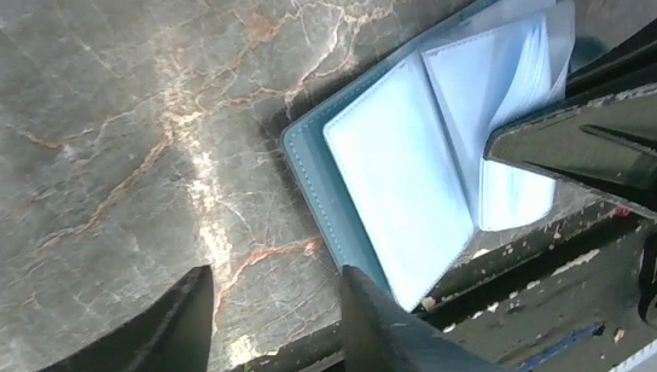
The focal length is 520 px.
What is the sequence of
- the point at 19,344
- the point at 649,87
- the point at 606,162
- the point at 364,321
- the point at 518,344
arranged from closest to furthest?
the point at 364,321, the point at 19,344, the point at 649,87, the point at 606,162, the point at 518,344

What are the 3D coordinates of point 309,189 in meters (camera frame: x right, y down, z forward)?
(-0.008, 0.001, 0.202)

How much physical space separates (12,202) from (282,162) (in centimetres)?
9.6

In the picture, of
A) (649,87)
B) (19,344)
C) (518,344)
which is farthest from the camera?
(518,344)

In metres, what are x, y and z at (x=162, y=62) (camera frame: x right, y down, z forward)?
(-0.055, -0.041, 0.172)

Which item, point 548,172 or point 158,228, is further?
point 548,172

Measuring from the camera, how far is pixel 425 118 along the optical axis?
0.222 metres

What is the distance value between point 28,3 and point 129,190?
6.5 cm

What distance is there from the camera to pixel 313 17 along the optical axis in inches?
7.80

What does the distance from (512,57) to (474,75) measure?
0.052 feet

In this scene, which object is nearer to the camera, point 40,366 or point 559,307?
point 40,366

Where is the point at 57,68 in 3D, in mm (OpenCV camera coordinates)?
(-83, -36, 155)

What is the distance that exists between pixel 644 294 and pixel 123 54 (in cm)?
38.7

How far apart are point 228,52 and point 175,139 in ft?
0.117

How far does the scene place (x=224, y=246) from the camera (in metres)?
0.202

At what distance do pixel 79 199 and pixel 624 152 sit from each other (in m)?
0.207

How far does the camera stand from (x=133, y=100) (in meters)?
0.170

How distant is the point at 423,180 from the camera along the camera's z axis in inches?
8.92

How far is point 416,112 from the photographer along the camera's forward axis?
21.9 centimetres

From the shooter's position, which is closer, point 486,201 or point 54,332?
point 54,332

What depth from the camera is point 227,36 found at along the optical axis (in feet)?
0.597

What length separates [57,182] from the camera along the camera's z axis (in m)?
0.163

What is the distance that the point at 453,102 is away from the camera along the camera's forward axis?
0.217 m
